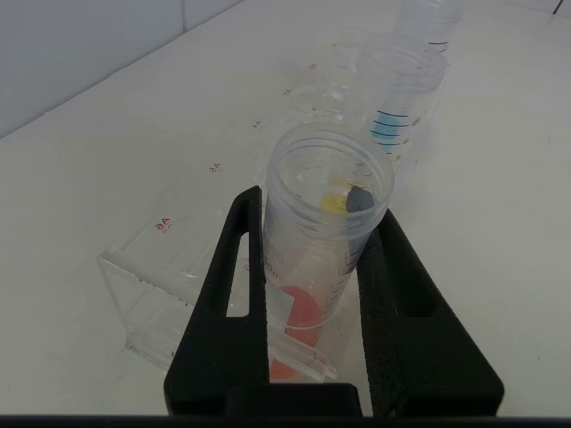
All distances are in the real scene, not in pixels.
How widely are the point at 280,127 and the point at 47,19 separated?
18.7 centimetres

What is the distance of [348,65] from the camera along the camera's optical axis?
407 mm

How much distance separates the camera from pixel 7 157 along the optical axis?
257mm

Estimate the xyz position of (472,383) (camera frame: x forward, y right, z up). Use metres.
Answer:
(0.066, 0.032, -0.029)

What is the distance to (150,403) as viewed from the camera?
169mm

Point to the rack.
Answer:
(146,279)

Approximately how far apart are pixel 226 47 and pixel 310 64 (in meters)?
0.090

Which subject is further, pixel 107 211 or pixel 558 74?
pixel 558 74

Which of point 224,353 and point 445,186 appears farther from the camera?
point 445,186

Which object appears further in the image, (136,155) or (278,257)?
(136,155)

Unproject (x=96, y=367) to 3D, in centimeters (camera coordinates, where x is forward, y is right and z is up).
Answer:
(17.6, -8.8, -7.2)

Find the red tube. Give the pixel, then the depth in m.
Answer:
(300, 290), 0.116 m

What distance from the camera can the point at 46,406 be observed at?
0.162 meters

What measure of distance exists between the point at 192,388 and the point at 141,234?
0.179 m

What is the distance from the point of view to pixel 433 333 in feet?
0.246

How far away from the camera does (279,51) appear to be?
409mm

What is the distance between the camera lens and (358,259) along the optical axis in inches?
4.45

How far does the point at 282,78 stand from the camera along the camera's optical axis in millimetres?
373

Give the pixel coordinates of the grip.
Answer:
(396,317)

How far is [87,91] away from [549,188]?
384 mm
